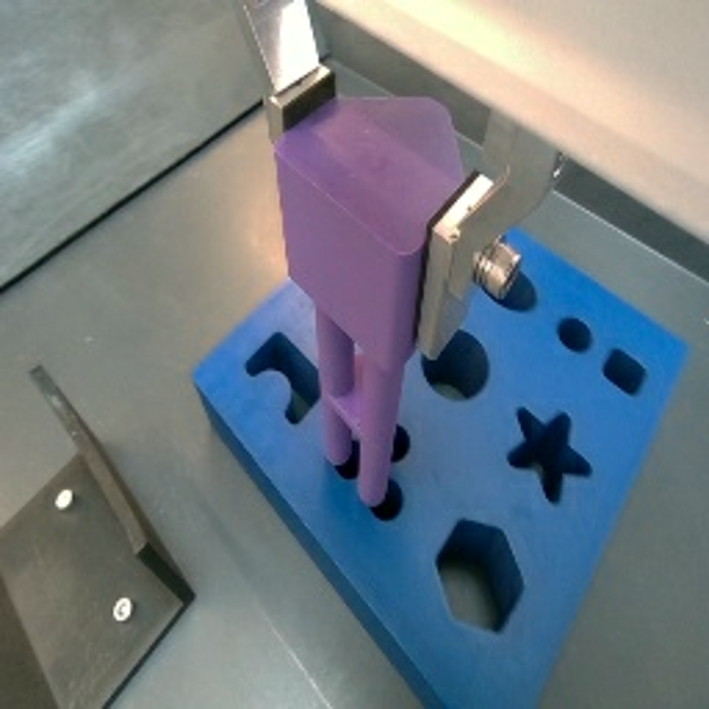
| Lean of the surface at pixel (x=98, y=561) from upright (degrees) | 90 |
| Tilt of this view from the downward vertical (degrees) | 36 |
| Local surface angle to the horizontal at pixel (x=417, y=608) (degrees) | 1 |
